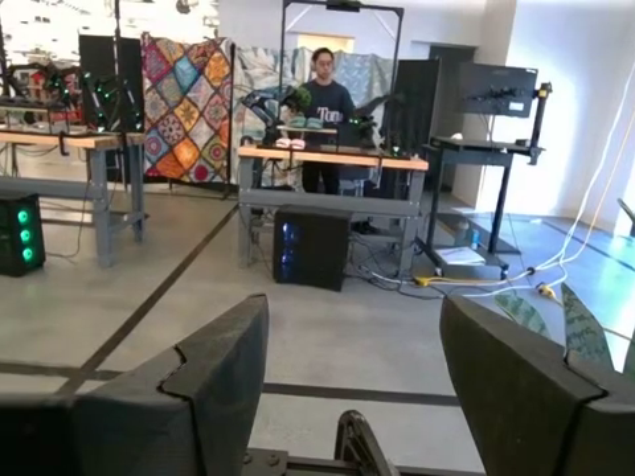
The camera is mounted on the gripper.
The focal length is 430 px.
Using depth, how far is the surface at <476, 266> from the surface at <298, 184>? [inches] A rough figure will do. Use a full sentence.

In the real scene, the surface at <476, 266> and the surface at <298, 184> are separated by 56 in, point to point.

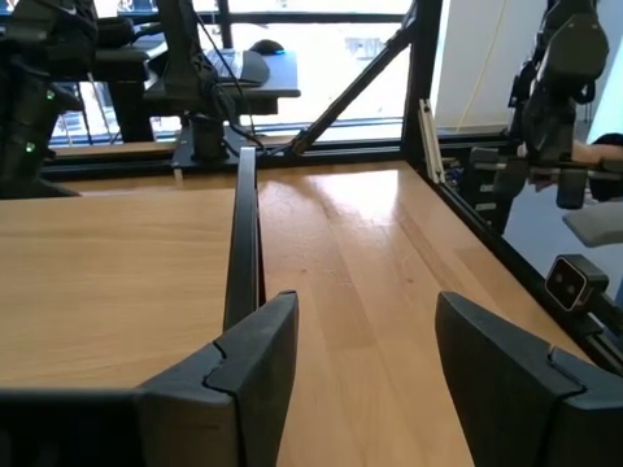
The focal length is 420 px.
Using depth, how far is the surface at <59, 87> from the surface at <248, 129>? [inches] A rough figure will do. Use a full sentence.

In the real scene, the surface at <59, 87> and the surface at <248, 129> are separated by 18 in, point to point.

